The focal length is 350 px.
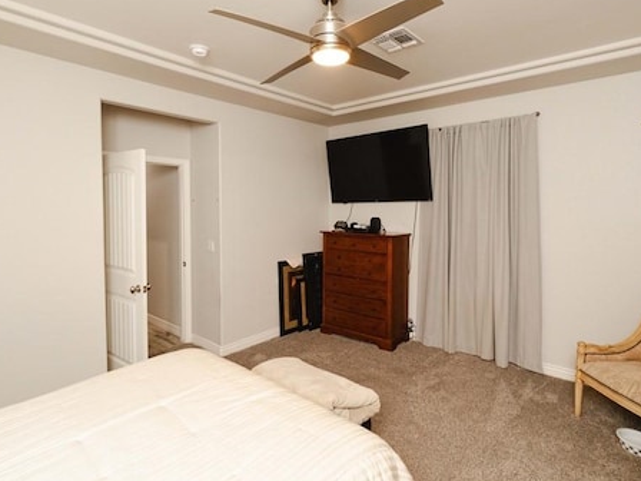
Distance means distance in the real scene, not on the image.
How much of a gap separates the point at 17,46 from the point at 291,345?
3.34 meters

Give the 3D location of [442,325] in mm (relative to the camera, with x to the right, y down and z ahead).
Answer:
(1299, 879, 3739)

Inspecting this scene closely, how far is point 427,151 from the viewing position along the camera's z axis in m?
3.61

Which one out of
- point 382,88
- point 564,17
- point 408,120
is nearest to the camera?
point 564,17

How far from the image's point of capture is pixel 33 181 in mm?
2514

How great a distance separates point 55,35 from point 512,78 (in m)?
3.31

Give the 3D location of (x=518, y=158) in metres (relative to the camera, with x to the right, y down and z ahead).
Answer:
(1.84, -0.77, 3.14)

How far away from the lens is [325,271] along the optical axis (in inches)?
167

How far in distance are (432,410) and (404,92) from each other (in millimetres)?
2802

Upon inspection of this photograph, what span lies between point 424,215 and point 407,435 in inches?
87.0

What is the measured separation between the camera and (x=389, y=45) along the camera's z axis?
2.36 meters

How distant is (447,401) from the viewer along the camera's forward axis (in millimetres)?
2756

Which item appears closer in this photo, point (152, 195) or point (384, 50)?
point (384, 50)

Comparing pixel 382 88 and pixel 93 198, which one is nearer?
pixel 93 198

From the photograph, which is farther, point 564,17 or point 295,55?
point 295,55

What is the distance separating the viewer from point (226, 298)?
149 inches

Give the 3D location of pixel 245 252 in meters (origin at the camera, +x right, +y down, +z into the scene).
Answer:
(-0.80, 0.11, 3.91)

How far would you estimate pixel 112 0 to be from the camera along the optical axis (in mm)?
1944

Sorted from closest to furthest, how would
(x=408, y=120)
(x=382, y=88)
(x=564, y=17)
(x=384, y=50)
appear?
(x=564, y=17) → (x=384, y=50) → (x=382, y=88) → (x=408, y=120)

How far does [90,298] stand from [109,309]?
398 mm

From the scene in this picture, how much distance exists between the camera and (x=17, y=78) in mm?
2397

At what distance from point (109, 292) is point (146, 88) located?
1787 mm

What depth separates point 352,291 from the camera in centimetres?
400
